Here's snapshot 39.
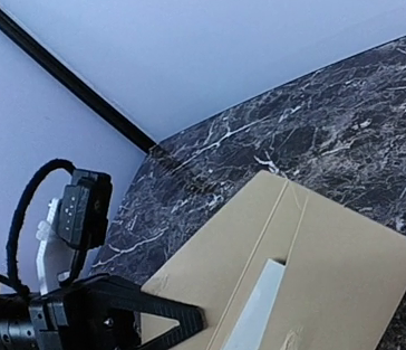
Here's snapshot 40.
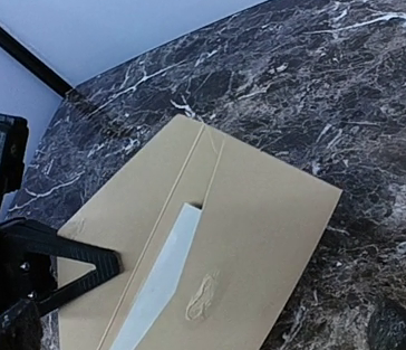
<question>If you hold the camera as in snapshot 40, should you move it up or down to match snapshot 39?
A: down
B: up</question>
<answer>B: up</answer>
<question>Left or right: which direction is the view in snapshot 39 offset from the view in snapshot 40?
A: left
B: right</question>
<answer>A: left</answer>
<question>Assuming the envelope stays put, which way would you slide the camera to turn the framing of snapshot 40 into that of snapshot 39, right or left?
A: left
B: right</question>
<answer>A: left</answer>
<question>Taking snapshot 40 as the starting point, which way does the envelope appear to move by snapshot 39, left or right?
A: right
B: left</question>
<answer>A: right</answer>
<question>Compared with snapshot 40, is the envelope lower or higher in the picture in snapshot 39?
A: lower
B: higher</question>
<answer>A: lower</answer>
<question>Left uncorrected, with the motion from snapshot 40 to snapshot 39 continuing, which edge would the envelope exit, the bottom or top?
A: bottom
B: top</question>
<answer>A: bottom</answer>
